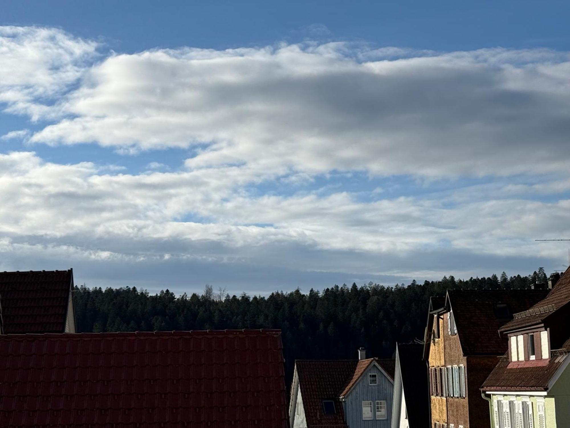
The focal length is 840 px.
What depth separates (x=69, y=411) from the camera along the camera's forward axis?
14609 mm

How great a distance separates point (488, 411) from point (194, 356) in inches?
1384

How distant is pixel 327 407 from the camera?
74.6m

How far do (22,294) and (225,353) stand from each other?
21716mm

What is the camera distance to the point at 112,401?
581 inches

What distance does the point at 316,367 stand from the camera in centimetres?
7844

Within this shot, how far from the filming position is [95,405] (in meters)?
14.7

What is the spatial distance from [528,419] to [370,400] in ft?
117

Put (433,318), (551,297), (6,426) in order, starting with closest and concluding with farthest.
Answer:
(6,426), (551,297), (433,318)

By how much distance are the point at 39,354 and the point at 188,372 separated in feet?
9.15

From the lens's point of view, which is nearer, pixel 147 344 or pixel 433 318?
pixel 147 344

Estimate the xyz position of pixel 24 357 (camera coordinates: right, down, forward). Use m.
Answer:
(-4.76, 2.62, 15.29)

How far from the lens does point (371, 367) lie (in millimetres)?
73312

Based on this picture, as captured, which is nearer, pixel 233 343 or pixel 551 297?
pixel 233 343

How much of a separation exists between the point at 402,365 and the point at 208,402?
48704 mm

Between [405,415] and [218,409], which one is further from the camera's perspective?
[405,415]

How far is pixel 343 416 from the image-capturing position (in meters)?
73.1

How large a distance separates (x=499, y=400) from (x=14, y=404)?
32.5 m

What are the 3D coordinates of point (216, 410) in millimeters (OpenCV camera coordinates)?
(-1196, 3425, 14625)

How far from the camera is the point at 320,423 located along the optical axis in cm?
7294

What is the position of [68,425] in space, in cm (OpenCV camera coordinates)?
(-374, 364, 1446)

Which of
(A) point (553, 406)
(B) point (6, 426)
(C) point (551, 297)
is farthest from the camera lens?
(C) point (551, 297)

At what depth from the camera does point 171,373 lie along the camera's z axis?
1510 cm
